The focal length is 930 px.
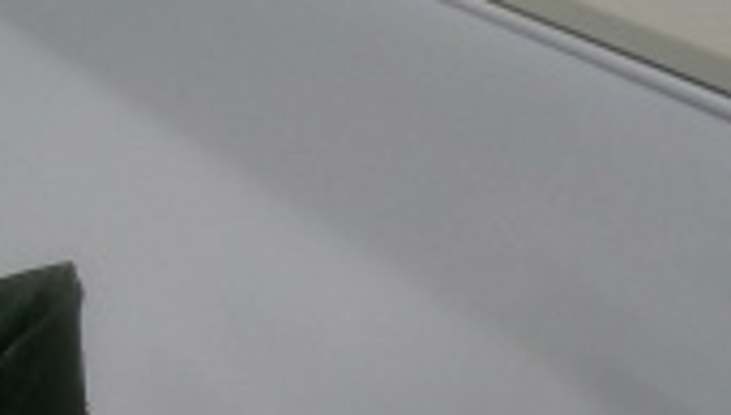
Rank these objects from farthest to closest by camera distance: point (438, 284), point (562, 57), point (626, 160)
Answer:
point (562, 57), point (626, 160), point (438, 284)

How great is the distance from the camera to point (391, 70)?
0.25 meters

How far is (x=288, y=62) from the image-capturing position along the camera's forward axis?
0.26 m

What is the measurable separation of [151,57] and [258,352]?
4.46 inches

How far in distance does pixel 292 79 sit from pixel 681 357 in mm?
125

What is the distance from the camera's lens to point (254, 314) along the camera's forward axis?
0.624 ft

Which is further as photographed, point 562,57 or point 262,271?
point 562,57

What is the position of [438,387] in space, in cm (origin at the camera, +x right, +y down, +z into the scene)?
(1.4, 3.4, 17.3)

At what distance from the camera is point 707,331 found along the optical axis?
177 mm

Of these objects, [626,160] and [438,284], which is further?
[626,160]

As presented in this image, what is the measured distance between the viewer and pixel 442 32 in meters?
0.26

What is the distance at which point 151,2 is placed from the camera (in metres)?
0.28

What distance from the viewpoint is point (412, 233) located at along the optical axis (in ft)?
0.67

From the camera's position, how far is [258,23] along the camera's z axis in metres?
0.27

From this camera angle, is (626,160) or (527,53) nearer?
(626,160)

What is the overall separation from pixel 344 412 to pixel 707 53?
119mm

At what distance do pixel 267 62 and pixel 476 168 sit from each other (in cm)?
7.3

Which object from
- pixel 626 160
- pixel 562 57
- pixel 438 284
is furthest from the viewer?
pixel 562 57

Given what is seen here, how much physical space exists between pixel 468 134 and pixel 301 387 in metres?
0.08

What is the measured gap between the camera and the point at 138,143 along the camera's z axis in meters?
0.24

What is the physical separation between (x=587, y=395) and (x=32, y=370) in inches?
4.57

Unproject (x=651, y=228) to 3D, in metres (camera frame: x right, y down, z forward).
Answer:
(0.060, 0.005, 0.198)

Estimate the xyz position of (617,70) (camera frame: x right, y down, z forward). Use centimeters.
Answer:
(6.2, -3.3, 23.6)
